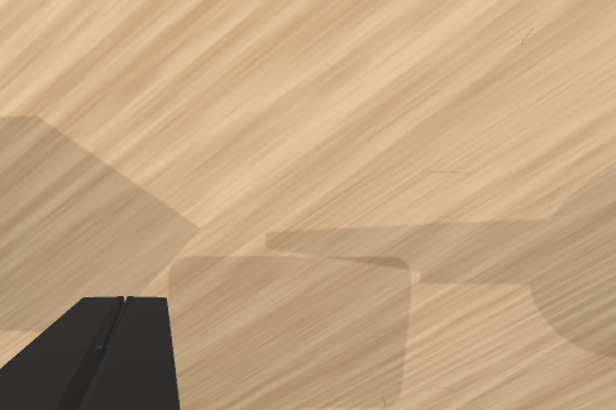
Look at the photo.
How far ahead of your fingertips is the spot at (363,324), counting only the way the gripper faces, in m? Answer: 0.028
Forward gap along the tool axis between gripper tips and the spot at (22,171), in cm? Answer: 2.8
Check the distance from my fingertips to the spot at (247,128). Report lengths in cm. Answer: 5.1
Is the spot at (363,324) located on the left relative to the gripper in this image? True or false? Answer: false
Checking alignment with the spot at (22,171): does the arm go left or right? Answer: left
